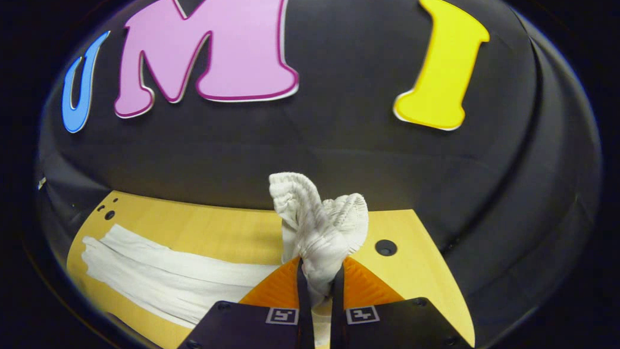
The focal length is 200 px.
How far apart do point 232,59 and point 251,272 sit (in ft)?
1.56

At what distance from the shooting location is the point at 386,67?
0.857 ft

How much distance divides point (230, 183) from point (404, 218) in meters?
0.56

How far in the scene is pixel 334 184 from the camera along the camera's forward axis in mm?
495

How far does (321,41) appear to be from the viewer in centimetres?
23.2

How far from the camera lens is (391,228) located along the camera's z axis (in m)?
0.53

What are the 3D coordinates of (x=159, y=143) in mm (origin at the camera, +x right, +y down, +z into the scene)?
(-391, -88, 371)

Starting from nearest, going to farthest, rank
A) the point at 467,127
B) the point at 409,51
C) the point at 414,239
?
the point at 409,51 < the point at 467,127 < the point at 414,239

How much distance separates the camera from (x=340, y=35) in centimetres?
22.3

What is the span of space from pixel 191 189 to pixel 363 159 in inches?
19.77

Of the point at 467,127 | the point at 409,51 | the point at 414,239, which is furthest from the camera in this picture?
the point at 414,239

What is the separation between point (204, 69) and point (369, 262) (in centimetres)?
59.9

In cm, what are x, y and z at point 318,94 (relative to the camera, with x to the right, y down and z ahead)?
(1.3, -16.2, 31.1)

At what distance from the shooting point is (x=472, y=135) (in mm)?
364

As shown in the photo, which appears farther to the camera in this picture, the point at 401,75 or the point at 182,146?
the point at 182,146

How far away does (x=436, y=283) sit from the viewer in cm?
32.4

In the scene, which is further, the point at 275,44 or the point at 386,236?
the point at 386,236

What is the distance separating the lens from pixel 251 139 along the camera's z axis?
393 millimetres

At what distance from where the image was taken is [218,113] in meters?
0.34

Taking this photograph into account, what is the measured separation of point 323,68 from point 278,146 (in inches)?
8.36

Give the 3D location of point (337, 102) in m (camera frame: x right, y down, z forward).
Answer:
(0.050, -0.149, 0.322)

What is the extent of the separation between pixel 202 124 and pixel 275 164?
0.667 ft

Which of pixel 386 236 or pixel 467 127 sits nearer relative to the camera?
pixel 467 127
